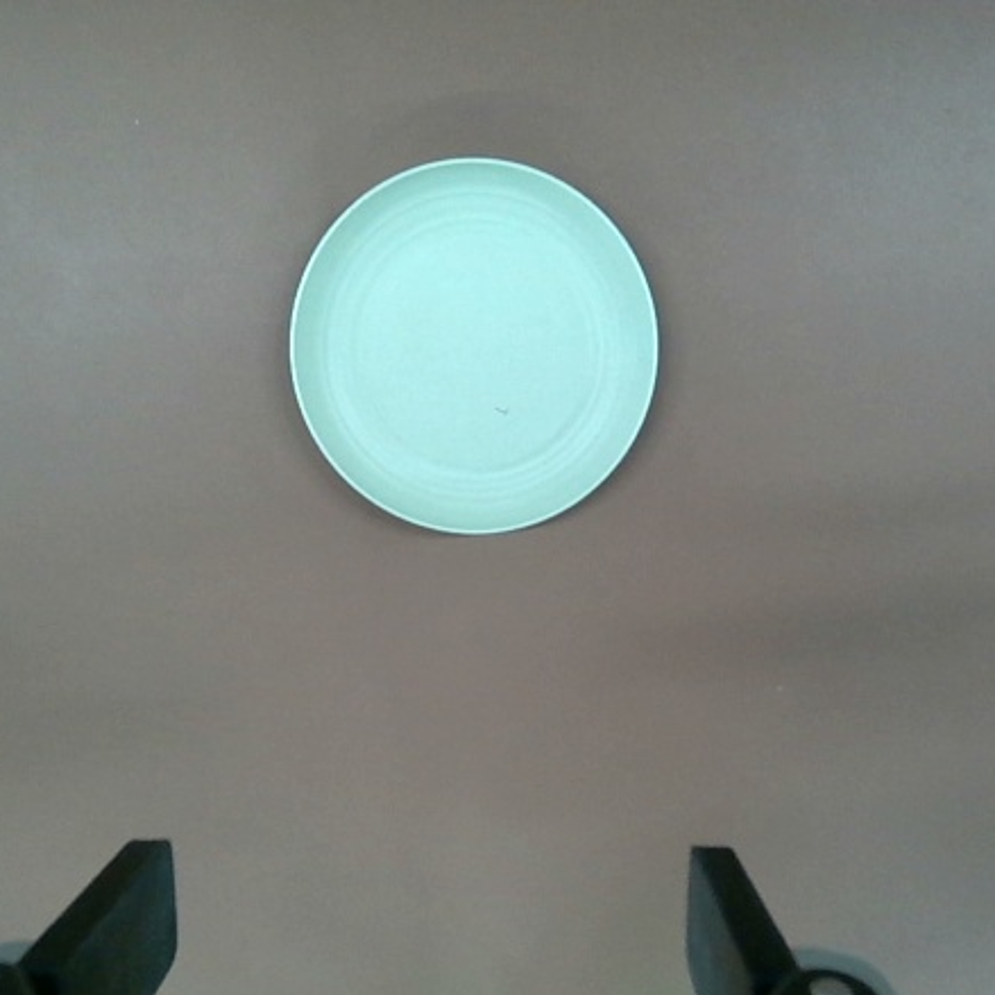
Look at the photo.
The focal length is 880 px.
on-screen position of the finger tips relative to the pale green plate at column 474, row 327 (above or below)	below
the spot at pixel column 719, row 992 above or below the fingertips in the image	below
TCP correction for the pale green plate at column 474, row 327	right 0.0 cm; up 15.2 cm
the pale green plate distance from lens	55.3 cm
